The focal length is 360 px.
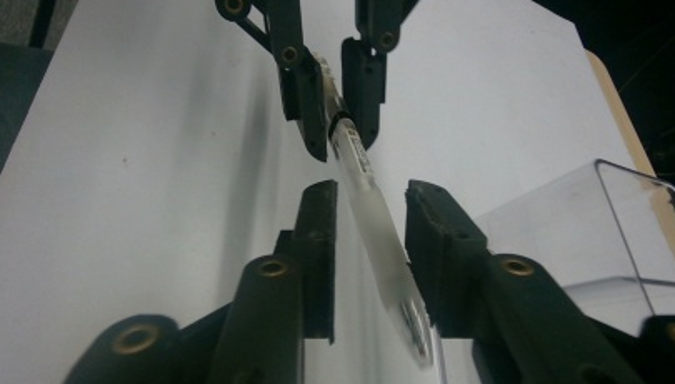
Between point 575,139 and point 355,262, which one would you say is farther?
point 575,139

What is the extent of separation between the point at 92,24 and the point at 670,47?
140.1 centimetres

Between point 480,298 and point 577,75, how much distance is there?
45.0 centimetres

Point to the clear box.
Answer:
(602, 232)

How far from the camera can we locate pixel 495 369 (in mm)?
62

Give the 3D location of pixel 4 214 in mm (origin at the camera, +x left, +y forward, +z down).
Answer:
(124, 135, 8)

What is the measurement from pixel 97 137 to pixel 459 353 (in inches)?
8.02

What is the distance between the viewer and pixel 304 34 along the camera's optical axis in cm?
24.5

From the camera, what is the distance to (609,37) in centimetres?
114.1

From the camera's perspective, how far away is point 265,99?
209 millimetres

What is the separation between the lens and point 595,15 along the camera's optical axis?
1.14 m

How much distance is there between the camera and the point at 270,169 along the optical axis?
0.19 metres

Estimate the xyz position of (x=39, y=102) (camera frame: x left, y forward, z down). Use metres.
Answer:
(0.129, 0.156, -0.039)

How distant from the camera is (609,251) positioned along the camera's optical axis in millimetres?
124

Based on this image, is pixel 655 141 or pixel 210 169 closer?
pixel 210 169

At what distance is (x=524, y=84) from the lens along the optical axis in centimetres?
35.0

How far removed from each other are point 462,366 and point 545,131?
0.790ft

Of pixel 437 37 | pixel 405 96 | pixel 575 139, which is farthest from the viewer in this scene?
pixel 575 139
